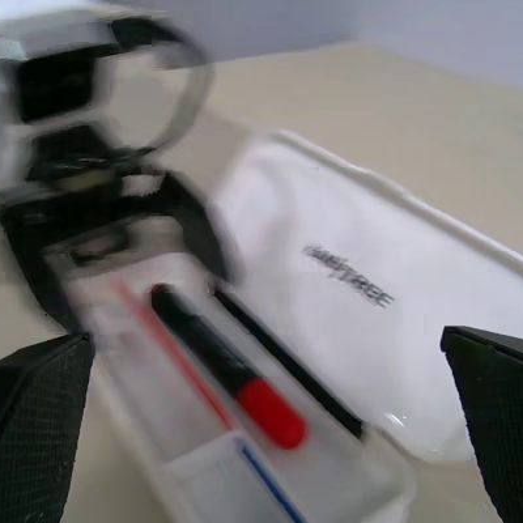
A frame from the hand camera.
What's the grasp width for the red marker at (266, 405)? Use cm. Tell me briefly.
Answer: 1.7 cm wide.
